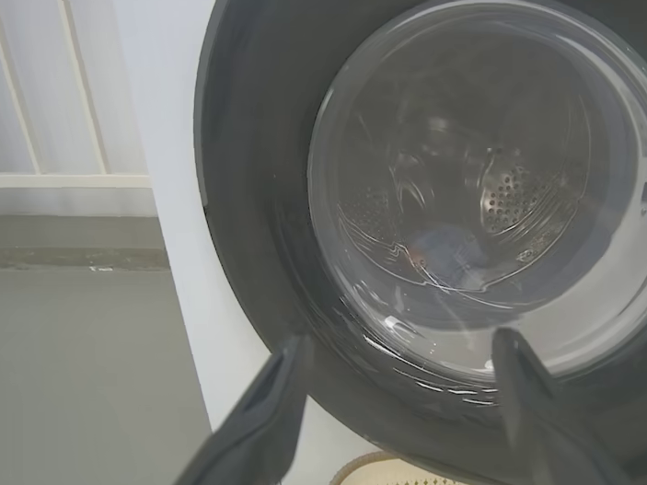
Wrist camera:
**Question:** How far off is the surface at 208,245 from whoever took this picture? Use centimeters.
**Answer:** 43.5 cm from the camera.

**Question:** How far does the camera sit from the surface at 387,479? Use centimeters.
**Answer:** It's about 53.4 cm away.

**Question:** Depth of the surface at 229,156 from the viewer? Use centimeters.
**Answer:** The surface at 229,156 sits about 36.7 cm away.

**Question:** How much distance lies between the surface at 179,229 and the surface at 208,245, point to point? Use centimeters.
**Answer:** ~2.8 cm

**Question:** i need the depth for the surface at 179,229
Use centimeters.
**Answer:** 42.7 cm from the camera.

